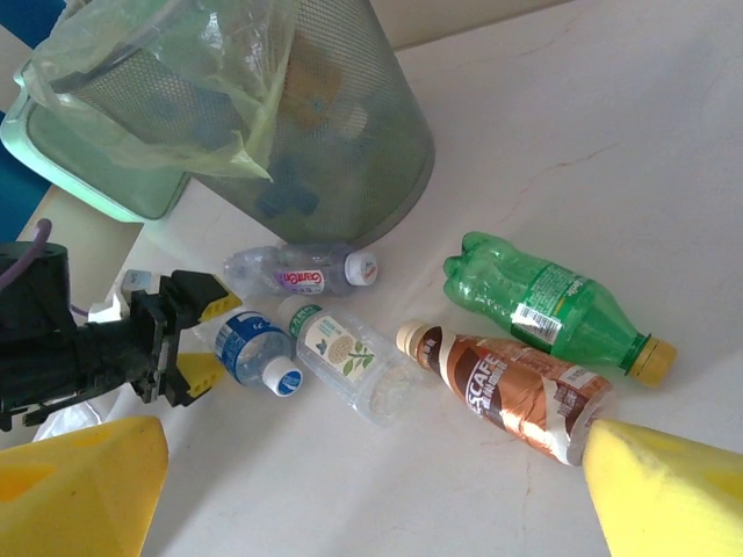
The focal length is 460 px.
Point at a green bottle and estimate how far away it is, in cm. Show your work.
Position in the image: (553, 308)
Opposite edges: (446, 260), (671, 362)
Size in the image = √((671 - 446)² + (362 - 260)²) = 247 px
True size ≈ 16.0 cm
Distance from the camera = focal length × true size / size in the image = 460 × 16.0 / 247 = 29.8 cm
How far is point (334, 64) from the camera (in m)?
0.340
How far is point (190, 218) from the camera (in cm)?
69.2
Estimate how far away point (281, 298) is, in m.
0.507
